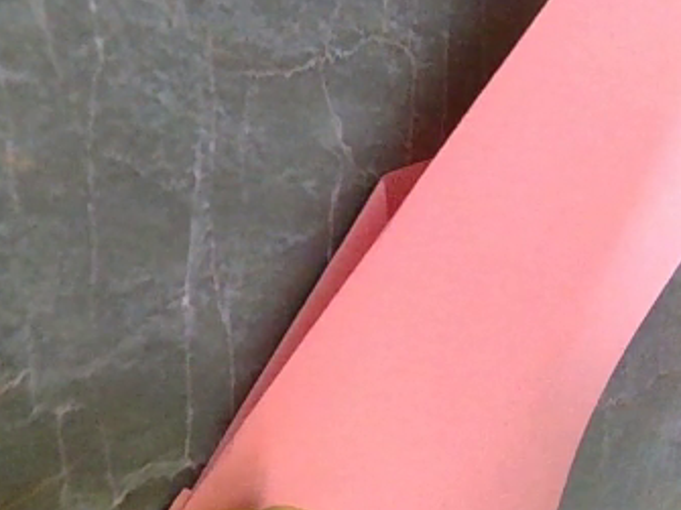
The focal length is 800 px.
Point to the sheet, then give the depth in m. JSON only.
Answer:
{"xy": [531, 334], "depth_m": 0.142}

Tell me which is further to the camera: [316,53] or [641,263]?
[641,263]

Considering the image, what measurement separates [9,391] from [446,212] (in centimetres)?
6.6

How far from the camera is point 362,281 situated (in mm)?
101

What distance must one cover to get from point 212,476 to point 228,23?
4.7 cm

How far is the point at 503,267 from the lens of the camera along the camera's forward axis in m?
0.128

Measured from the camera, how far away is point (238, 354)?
0.280 ft

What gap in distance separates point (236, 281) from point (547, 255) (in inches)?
2.86

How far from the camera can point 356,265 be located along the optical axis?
9.9cm

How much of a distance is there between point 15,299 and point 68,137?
14 mm

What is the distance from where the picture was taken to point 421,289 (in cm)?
11.2

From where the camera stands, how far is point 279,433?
0.309 feet

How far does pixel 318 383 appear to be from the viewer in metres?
0.098

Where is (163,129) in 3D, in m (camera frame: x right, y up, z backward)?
(-0.016, 0.011, -0.070)

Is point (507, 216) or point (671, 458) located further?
point (671, 458)

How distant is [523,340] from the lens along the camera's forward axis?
0.461 ft

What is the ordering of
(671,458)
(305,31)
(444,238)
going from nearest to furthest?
(305,31), (444,238), (671,458)

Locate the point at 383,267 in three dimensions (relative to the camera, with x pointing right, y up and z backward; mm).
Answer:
(5, -2, -103)
